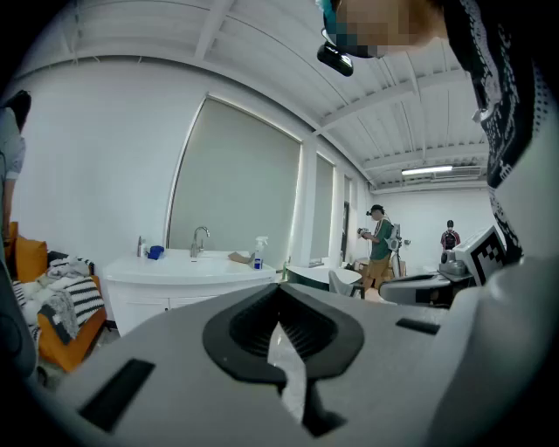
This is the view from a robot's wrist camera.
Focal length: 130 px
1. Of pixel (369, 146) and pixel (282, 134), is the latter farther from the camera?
No
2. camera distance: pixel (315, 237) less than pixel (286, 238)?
No
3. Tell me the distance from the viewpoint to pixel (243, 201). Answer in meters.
1.47m
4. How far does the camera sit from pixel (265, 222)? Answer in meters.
1.66m
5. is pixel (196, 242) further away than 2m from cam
No
